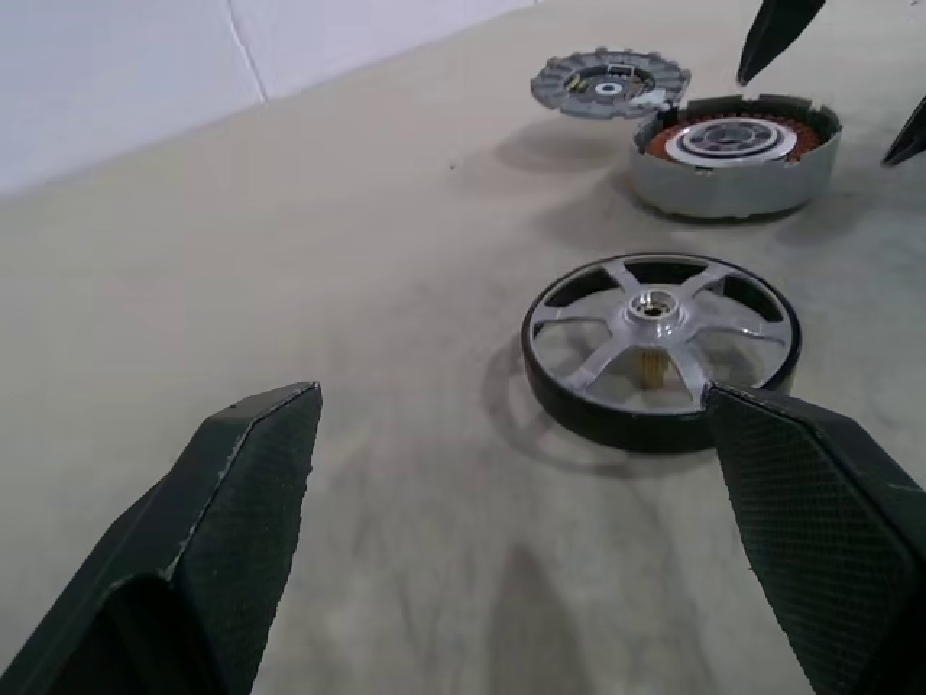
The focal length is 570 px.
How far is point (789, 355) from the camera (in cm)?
16.1
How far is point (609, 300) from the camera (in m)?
0.194
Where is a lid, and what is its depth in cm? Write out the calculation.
Location: (602, 86)
Edges: (531, 83), (687, 83)
Size in pixels = 687 - 531 = 156 px
Actual size ≈ 8.9 cm
Distance = focal length * actual size / size in pixels = 570 * 8.9 / 156 = 32.5 cm
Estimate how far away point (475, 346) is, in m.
0.231
